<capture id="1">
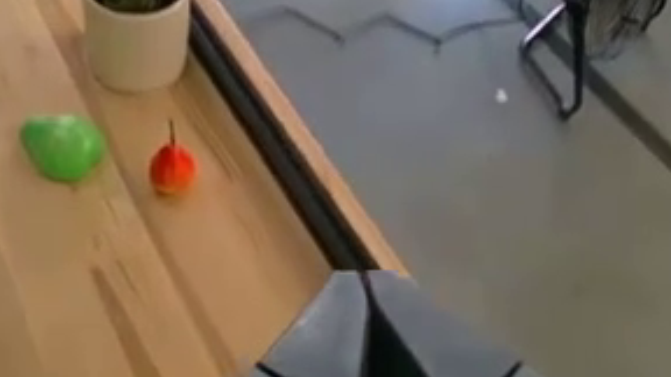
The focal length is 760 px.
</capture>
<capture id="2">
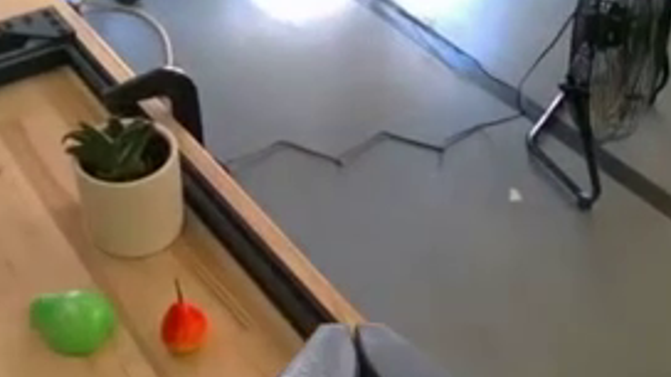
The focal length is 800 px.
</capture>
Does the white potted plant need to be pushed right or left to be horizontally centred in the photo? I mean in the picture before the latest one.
Right.

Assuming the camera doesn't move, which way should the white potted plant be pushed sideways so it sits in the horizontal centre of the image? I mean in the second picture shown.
Right.

